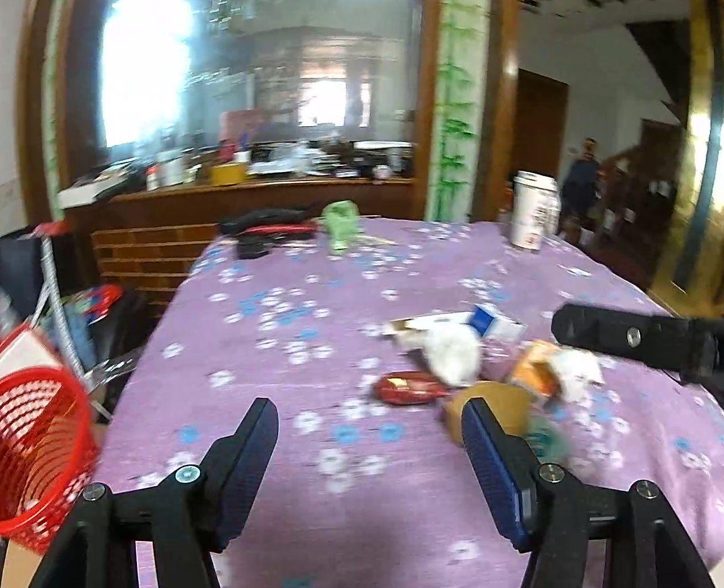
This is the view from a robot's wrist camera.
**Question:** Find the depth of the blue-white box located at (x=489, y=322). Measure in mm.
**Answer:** about 373 millimeters

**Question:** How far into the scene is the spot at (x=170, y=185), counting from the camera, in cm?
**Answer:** about 91.7 centimeters

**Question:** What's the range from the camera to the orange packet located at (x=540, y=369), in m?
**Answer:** about 0.330 meters

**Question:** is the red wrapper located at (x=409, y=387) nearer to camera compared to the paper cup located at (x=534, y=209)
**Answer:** yep

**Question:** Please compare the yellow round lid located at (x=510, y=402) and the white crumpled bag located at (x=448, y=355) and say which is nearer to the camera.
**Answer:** the yellow round lid

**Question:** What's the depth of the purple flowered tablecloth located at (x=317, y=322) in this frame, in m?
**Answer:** about 0.441 meters

